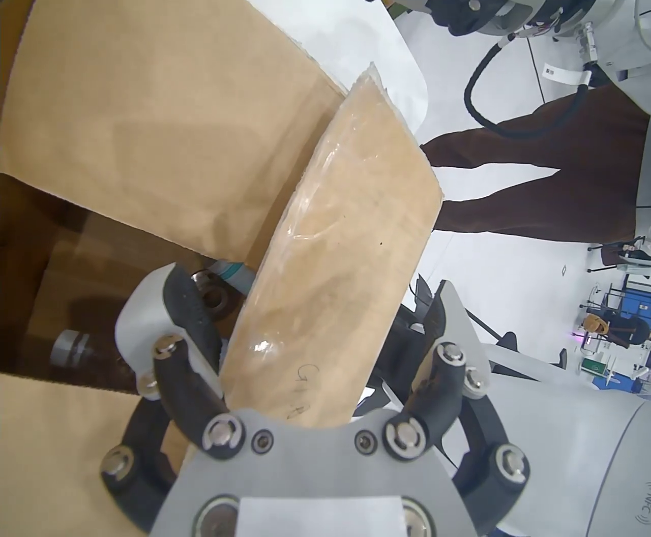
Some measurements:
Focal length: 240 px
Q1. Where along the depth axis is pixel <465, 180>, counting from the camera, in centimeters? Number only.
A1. 139.5

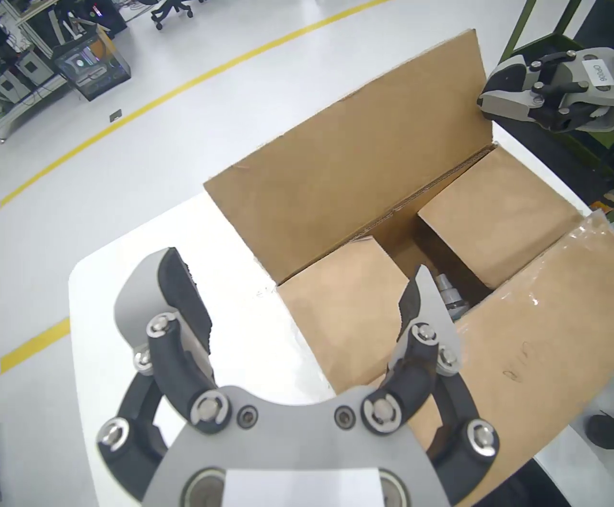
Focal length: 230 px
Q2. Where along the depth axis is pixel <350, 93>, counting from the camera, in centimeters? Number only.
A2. 18.3

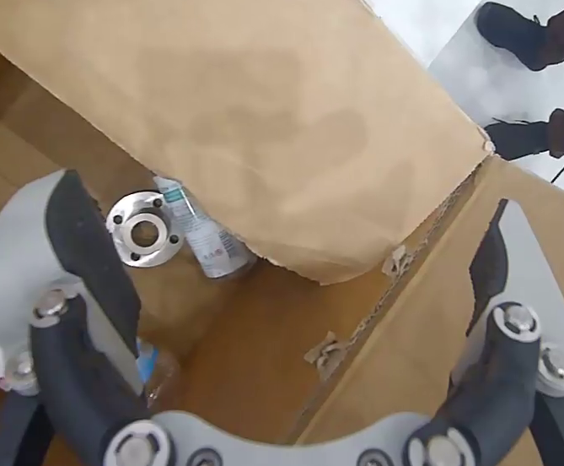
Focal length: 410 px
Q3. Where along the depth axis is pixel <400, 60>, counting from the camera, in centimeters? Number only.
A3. 16.5

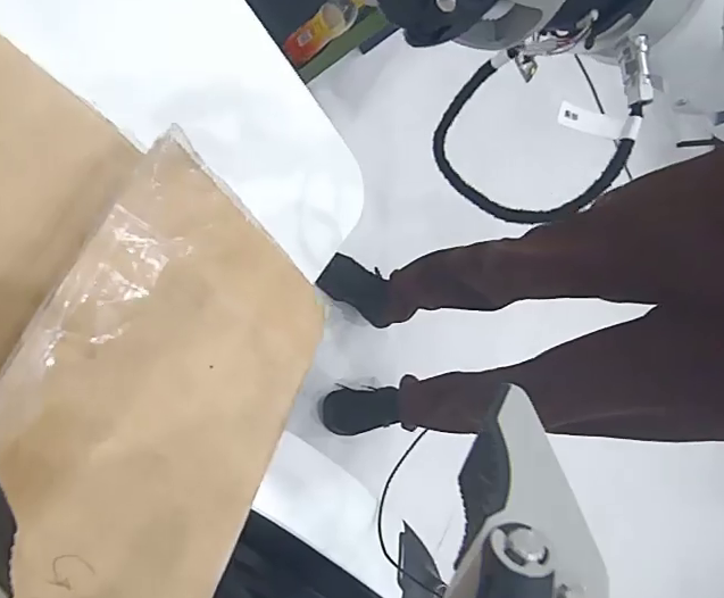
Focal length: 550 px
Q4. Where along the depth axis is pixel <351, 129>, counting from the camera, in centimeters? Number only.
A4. 143.2

